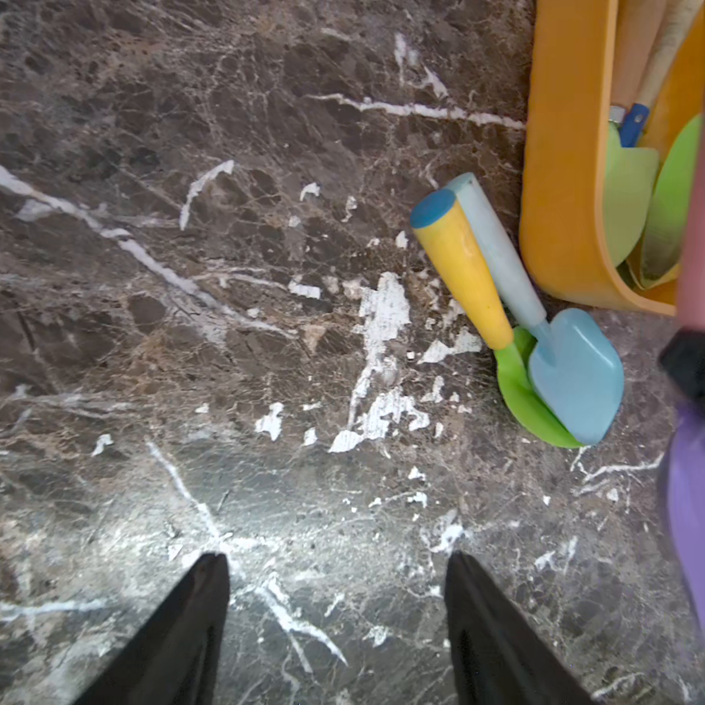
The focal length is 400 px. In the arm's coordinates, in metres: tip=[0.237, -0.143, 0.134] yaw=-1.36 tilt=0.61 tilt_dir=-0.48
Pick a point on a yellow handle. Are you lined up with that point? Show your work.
Yellow handle: pixel (449, 241)
Where the gripper would land, going straight down: (241, 450)
Error right in the picture ≈ 0.094 m
Error up in the picture ≈ 0.100 m
Picture right, in the arm's axes = (cos(yaw), sin(yaw)) = (cos(-1.36), sin(-1.36)) = (0.209, -0.978)
Picture up, in the arm's axes = (-sin(yaw), cos(yaw)) = (0.978, 0.209)
Move = error right * picture right + error up * picture up = 0.094 * (0.209, -0.978) + 0.100 * (0.978, 0.209) = (0.117, -0.071) m
Target = tip + move = (0.237, -0.143) + (0.117, -0.071) = (0.354, -0.214) m
Length of the move = sqrt(0.117^2 + (-0.071)^2) = 0.137 m
Lined up (within 0.02 m)? 0.137 >= 0.02, so no
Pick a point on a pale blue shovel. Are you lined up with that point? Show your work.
Pale blue shovel: pixel (574, 361)
Where the gripper would land, going straight down: (241, 450)
Error right in the picture ≈ 0.226 m
Error up in the picture ≈ 0.041 m
Picture right, in the arm's axes = (cos(yaw), sin(yaw)) = (cos(-1.36), sin(-1.36)) = (0.209, -0.978)
Picture up, in the arm's axes = (-sin(yaw), cos(yaw)) = (0.978, 0.209)
Move = error right * picture right + error up * picture up = 0.226 * (0.209, -0.978) + 0.041 * (0.978, 0.209) = (0.087, -0.212) m
Target = tip + move = (0.237, -0.143) + (0.087, -0.212) = (0.324, -0.355) m
Length of the move = sqrt(0.087^2 + (-0.212)^2) = 0.229 m
Lined up (within 0.02 m)? 0.229 >= 0.02, so no
